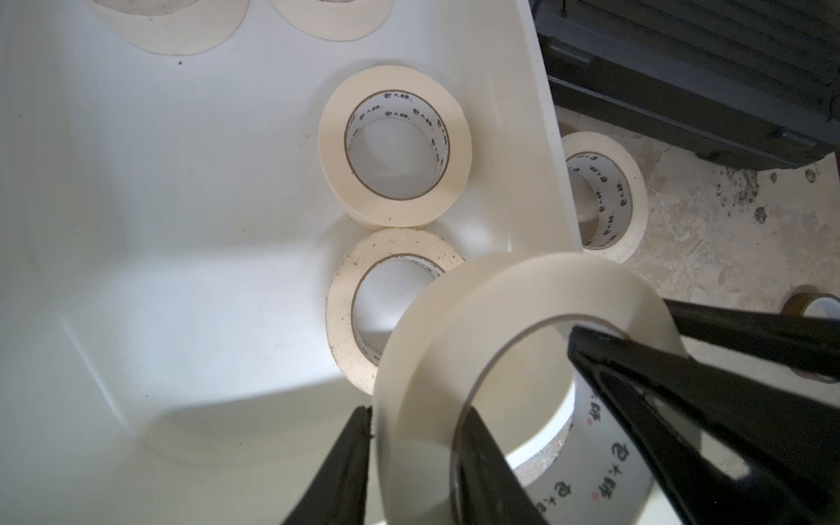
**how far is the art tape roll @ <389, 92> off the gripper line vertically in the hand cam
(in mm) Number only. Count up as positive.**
92

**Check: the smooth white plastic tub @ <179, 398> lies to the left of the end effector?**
Yes

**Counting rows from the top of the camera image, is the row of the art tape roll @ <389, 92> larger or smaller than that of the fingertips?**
Smaller

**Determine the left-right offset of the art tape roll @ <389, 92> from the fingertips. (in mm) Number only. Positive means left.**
21

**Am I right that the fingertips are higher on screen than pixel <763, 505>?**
Yes

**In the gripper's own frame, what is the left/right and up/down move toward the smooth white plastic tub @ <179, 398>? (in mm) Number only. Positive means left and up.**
173, -94

